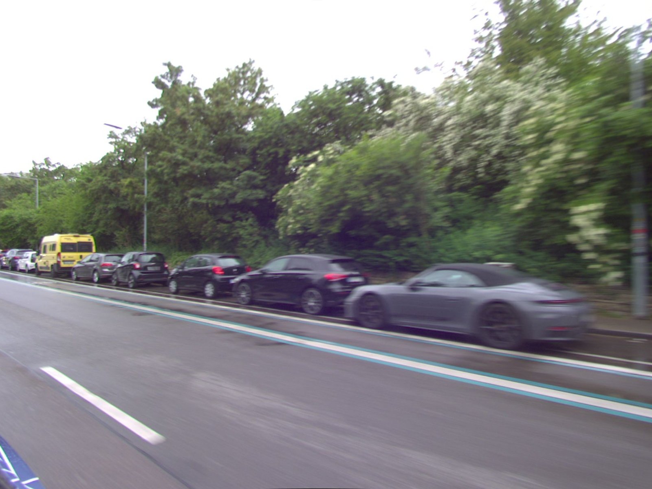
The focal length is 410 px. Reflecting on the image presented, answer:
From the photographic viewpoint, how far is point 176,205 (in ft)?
74.2

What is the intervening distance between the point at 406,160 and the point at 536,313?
655cm

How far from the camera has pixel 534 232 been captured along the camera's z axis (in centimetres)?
1056

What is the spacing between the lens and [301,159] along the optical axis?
16711 mm

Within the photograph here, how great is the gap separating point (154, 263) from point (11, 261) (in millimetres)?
21563

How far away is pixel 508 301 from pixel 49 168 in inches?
2498

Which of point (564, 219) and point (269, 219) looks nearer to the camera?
point (564, 219)

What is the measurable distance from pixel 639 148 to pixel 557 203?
9.19ft

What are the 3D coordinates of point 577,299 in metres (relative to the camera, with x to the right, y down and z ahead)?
(3.72, 0.79, 6.09)

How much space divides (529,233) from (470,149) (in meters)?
4.22

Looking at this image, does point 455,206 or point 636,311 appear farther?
point 455,206

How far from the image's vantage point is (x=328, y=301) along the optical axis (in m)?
9.65

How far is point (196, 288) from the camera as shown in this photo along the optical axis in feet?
45.3

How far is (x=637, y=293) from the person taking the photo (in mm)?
8978

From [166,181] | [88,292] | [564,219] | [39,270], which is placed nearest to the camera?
[564,219]

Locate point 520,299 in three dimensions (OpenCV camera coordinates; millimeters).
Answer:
(2947, 810, 6209)

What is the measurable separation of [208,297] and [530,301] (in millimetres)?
9723

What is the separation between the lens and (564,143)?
30.7 feet

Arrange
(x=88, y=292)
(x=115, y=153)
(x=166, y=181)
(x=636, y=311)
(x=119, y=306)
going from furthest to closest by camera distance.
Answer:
(x=115, y=153) > (x=166, y=181) > (x=88, y=292) > (x=119, y=306) > (x=636, y=311)

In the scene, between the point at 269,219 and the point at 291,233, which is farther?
the point at 269,219

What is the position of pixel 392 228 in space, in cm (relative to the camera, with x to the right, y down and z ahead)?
(226, -54, 1383)

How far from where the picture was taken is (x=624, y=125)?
315 inches

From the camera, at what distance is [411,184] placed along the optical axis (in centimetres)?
1286
